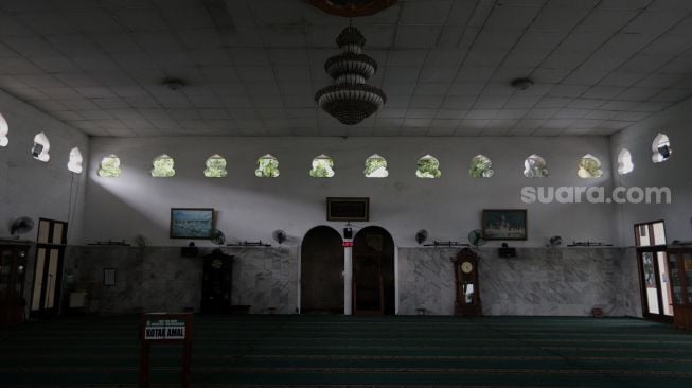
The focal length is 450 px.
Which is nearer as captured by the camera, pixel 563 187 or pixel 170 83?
pixel 170 83

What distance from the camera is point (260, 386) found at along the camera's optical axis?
4215 millimetres

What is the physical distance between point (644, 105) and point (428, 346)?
6.21 m

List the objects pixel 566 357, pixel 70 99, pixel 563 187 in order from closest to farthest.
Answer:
1. pixel 566 357
2. pixel 70 99
3. pixel 563 187

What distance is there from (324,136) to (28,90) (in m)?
5.71

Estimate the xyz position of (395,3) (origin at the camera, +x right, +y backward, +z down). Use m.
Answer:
(0.56, -5.07, -2.14)

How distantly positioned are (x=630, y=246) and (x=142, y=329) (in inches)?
389

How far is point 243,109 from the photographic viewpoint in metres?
8.73

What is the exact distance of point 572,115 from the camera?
901 cm

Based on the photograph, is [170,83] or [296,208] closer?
[170,83]

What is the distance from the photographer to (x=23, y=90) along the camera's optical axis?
775cm

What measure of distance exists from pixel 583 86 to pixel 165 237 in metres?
8.95

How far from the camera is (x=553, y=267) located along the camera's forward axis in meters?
9.99

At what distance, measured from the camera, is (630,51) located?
6.29 metres

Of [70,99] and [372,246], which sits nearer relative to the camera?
[70,99]

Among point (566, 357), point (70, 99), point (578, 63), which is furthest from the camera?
point (70, 99)

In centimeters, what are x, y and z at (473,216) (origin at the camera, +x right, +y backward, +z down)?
(290, -1029, 52)

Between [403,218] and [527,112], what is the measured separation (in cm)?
344

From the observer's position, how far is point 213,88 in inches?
303

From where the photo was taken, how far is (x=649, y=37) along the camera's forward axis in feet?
19.3

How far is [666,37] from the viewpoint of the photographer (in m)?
5.87

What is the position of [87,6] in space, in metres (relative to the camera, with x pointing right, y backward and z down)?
(-2.99, -5.23, -2.17)

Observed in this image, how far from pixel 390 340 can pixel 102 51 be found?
19.2 ft
